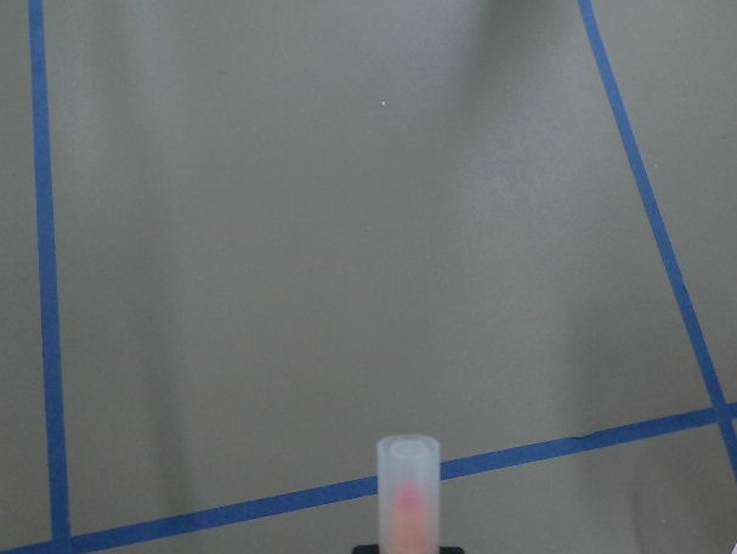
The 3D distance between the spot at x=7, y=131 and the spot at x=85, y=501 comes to 24.0 cm.
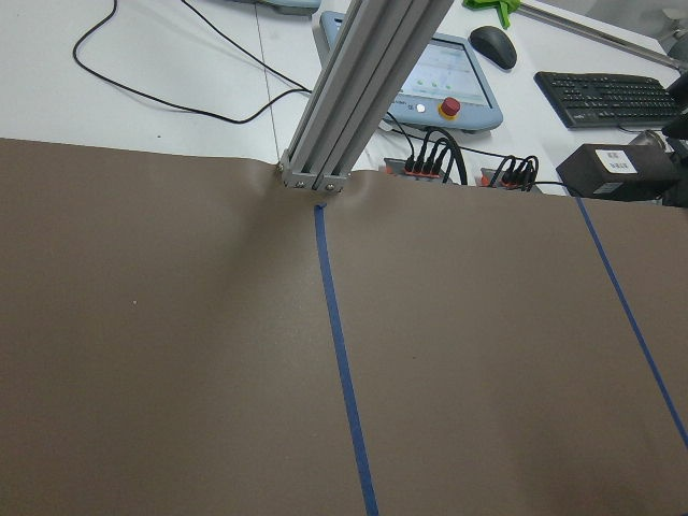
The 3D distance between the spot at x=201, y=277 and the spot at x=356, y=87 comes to 20.7 cm.
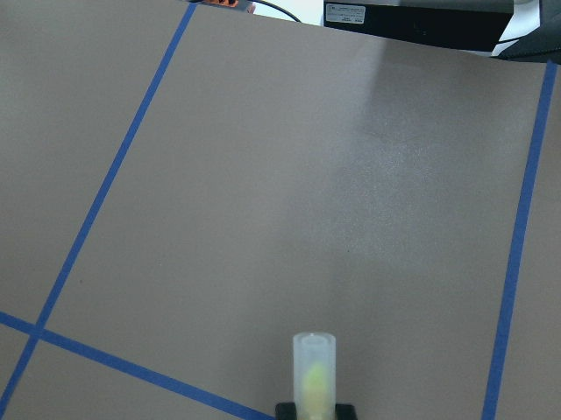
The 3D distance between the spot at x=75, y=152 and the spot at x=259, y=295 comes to 28.1 cm.
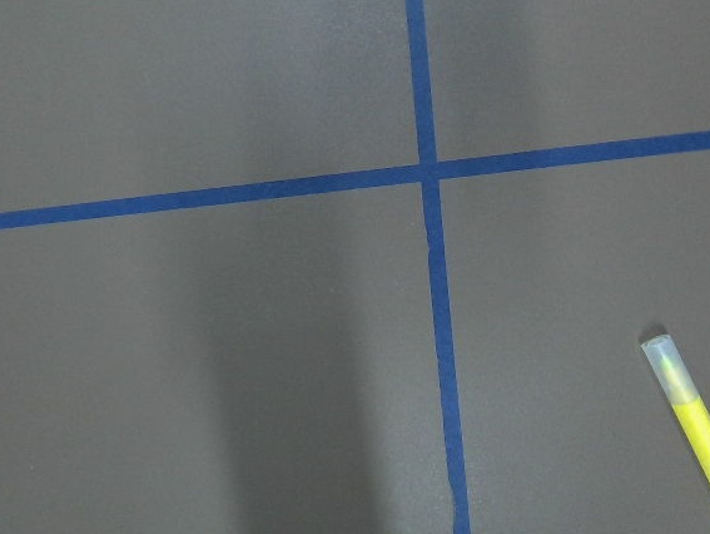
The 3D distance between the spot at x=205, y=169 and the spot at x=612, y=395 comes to 26.9 cm.
